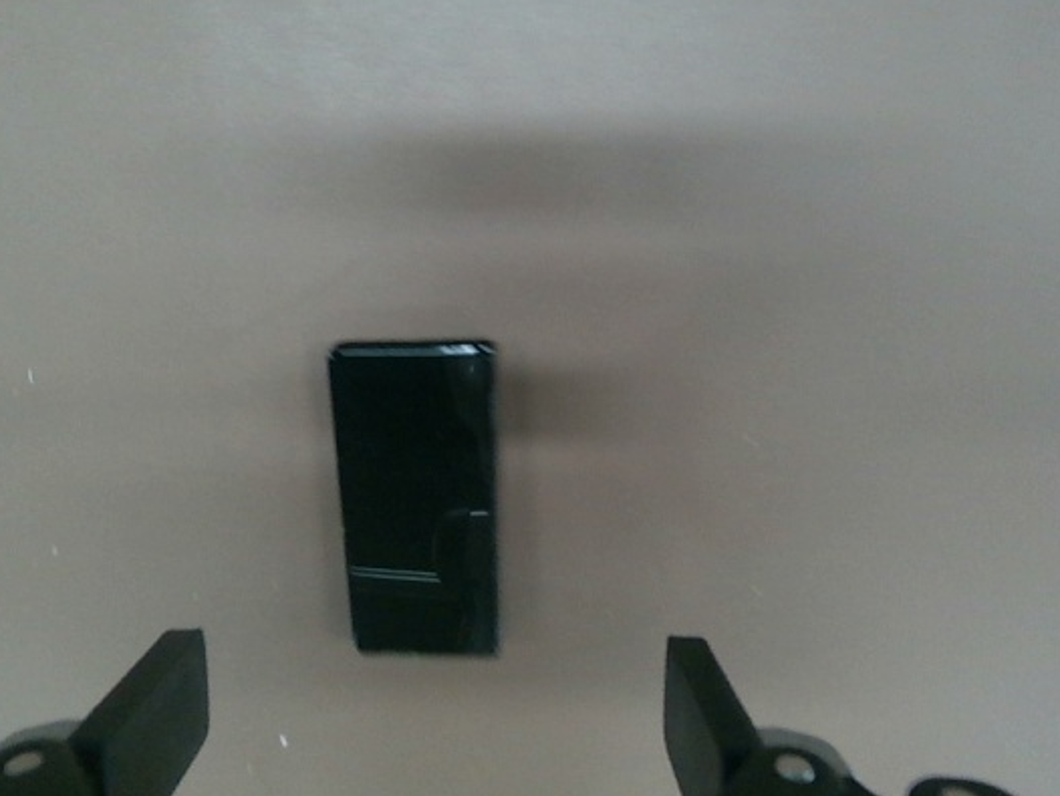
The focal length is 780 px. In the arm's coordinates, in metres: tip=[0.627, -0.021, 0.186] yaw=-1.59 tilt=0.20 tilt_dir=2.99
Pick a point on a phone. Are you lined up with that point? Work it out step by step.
Phone: at (412, 398)
Where the gripper would land: (475, 380)
Gap right in the image ~ -0.028 m
Gap up in the image ~ -0.008 m
Image right, in the arm's axes = (cos(yaw), sin(yaw)) = (cos(-1.59), sin(-1.59)) = (-0.019, -1.000)
Image up, in the arm's axes = (-sin(yaw), cos(yaw)) = (1.000, -0.019)
Move = gap right * image right + gap up * image up = -0.028 * (-0.019, -1.000) + (-0.008) * (1.000, -0.019) = (-0.007, 0.028) m
Target = tip + move = (0.627, -0.021) + (-0.007, 0.028) = (0.620, 0.007) m
Distance to move = sqrt((-0.007)**2 + 0.028**2) = 0.029 m
Lined up (within 0.02 m)? 0.029 >= 0.02, so no
